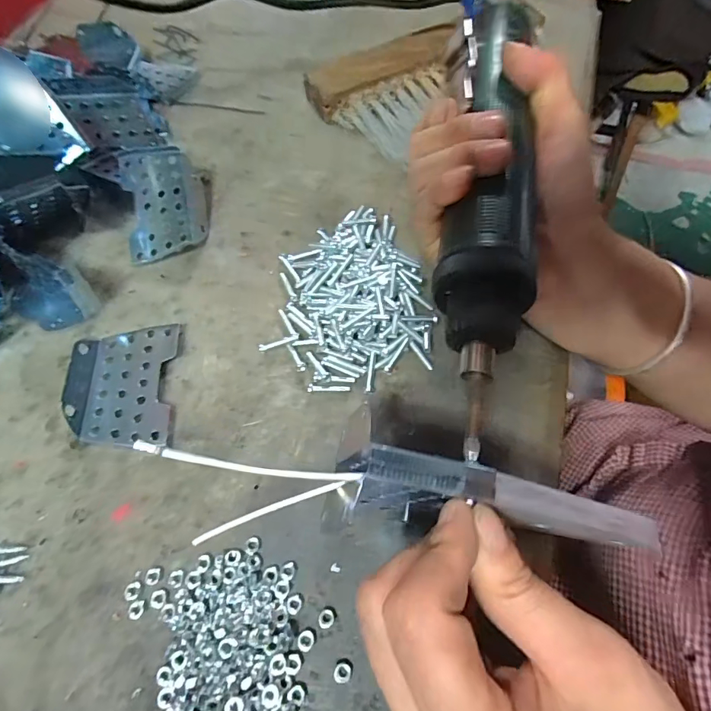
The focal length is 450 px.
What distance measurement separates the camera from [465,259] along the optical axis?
175 mm

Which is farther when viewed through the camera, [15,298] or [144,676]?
[15,298]

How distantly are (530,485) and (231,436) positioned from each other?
0.147 metres

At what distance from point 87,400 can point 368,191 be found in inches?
8.46

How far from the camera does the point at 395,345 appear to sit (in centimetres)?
24.6

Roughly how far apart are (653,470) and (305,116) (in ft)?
1.254

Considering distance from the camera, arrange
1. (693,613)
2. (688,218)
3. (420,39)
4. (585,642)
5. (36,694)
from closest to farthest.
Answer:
(585,642)
(36,694)
(693,613)
(420,39)
(688,218)

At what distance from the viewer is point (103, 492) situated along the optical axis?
221mm

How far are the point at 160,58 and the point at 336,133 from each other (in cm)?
18.2

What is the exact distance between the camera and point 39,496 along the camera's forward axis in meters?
0.221

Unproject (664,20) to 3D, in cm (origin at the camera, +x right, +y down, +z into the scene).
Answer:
(51.7, -55.9, 74.7)

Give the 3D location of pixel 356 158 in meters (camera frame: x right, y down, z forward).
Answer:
(0.001, -0.141, 0.322)

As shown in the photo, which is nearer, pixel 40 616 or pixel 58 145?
pixel 40 616

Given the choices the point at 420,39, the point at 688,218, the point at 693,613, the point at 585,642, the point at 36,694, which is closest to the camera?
the point at 585,642

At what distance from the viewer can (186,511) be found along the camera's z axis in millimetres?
216

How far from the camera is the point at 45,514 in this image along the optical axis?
0.217 meters

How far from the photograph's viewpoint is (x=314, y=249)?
27.3 cm

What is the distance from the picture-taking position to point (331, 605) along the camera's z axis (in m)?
0.198

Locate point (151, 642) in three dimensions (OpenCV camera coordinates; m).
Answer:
(-0.088, 0.124, 0.193)

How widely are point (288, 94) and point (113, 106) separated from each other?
127 mm

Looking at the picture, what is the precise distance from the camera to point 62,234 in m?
0.295

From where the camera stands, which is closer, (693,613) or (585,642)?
(585,642)

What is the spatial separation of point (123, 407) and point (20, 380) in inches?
2.68
